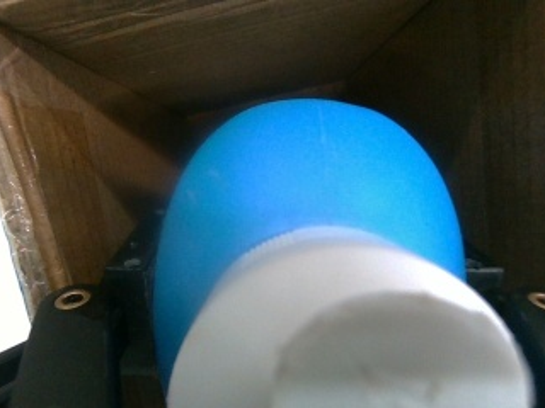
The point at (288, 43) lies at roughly 10.7 cm from the camera.
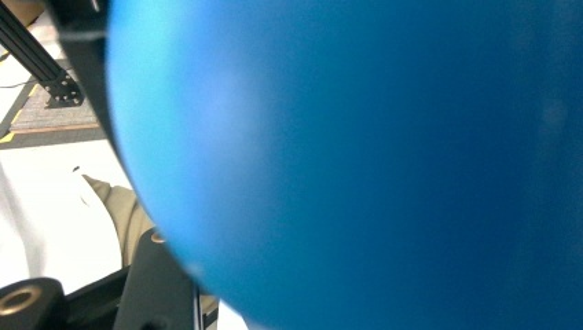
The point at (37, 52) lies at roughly 126.9 cm from the camera.
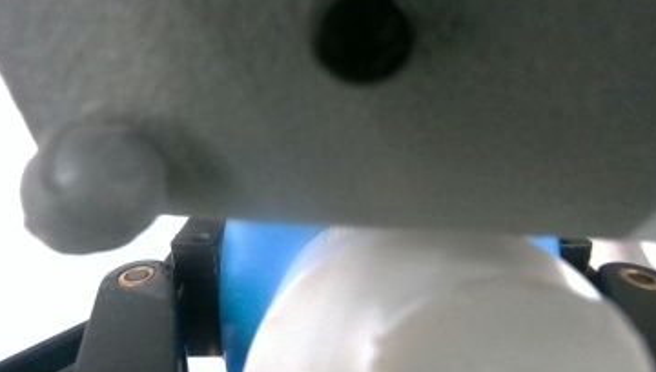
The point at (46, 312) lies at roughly 29.7 cm from the camera.
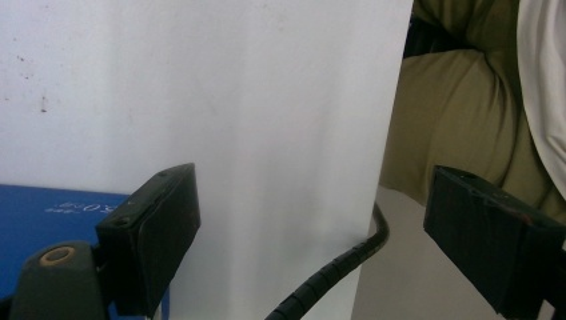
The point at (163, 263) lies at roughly 7.8 cm from the camera.
